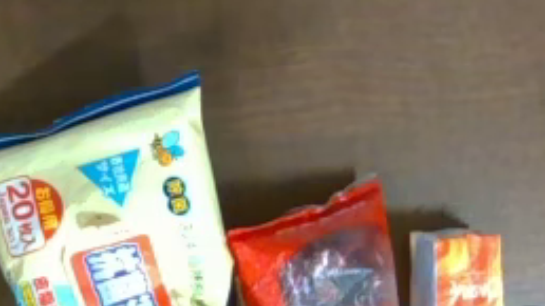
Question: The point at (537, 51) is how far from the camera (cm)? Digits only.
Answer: 50.3

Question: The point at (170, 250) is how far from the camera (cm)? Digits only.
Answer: 35.6

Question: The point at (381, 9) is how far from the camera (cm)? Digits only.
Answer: 45.7

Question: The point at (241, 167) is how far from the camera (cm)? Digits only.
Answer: 41.8

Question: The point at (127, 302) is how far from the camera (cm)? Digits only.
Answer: 35.7

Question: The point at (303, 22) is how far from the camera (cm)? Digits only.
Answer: 43.6

